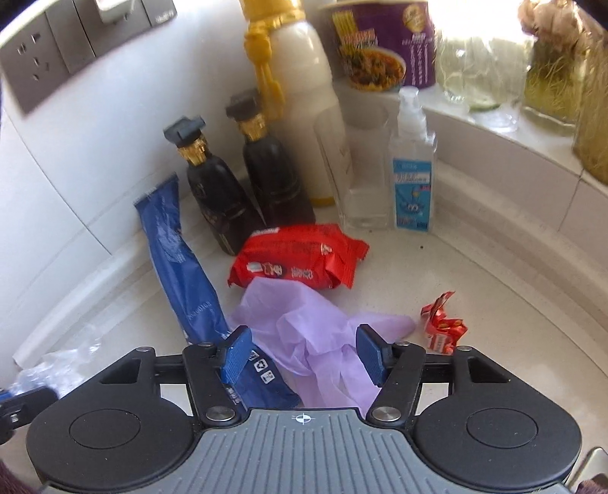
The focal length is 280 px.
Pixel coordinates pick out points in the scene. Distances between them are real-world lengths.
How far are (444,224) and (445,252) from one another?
30mm

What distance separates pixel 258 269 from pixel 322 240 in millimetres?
62

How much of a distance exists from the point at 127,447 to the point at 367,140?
305 millimetres

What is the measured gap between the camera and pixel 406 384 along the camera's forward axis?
0.069m

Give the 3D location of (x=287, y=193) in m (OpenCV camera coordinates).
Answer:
(-0.016, -0.066, 0.263)

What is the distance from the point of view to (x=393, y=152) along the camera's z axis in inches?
8.08

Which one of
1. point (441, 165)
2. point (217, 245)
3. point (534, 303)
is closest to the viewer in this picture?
point (534, 303)

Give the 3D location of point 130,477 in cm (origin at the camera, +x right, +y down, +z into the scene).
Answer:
(-3.2, 3.9, 3.3)

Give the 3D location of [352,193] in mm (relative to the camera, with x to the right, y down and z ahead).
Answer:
(51, -74, 294)

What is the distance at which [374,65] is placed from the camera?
22.6 centimetres

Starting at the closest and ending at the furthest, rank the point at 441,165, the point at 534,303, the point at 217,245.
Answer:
the point at 534,303, the point at 441,165, the point at 217,245

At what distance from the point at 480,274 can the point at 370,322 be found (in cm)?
11.1

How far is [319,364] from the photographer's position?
0.182 metres

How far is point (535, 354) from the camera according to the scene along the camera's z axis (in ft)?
0.526

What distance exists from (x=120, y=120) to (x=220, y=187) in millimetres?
130

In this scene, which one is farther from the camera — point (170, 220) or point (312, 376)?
point (170, 220)

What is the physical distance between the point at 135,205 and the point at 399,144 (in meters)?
0.269

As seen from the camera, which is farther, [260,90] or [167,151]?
[167,151]

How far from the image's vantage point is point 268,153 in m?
0.235

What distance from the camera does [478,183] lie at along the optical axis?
207mm

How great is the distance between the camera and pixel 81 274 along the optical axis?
0.264 m

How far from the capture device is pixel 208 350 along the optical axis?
8.9cm

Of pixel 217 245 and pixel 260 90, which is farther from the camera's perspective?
pixel 217 245
